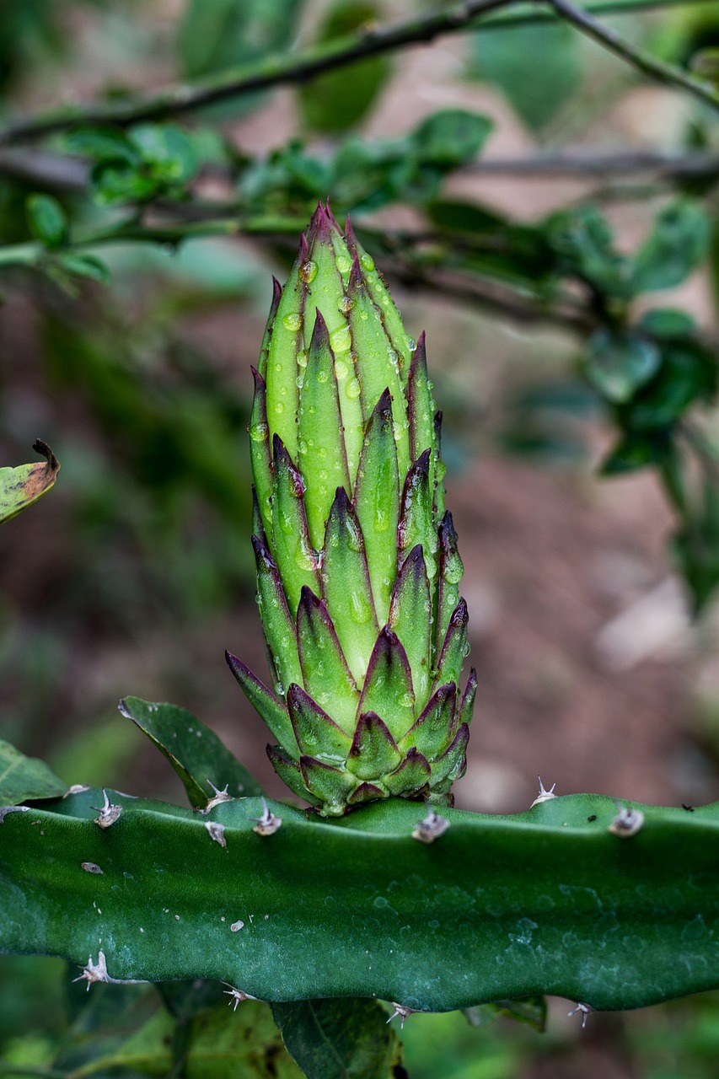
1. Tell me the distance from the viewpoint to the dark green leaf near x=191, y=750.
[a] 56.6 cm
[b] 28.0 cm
b
